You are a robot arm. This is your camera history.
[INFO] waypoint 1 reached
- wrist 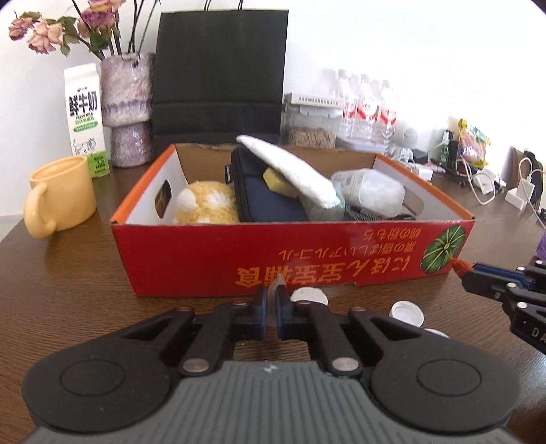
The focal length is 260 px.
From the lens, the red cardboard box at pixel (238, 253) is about 17.3 cm away.
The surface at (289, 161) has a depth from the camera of 23.5 cm.
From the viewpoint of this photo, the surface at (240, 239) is 16.6 cm away.
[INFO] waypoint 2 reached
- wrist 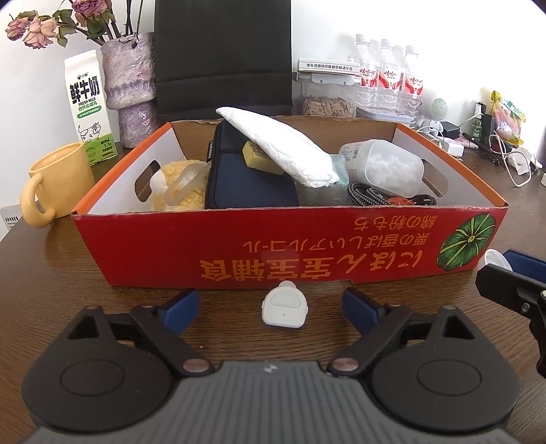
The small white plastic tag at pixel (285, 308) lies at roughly 15.2 cm from the camera.
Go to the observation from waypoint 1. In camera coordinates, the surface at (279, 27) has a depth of 37.0 cm.
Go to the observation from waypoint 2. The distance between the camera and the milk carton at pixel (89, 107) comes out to 35.0 cm.
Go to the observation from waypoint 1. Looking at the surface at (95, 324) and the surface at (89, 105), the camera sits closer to the surface at (95, 324).
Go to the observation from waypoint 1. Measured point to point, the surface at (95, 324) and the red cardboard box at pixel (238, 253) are 13.2 cm apart.
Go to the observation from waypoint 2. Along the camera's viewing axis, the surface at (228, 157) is 18.3 cm out.
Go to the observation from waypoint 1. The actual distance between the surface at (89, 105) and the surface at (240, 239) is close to 43.7 cm.
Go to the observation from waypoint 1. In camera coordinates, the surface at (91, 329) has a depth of 15.0 cm.
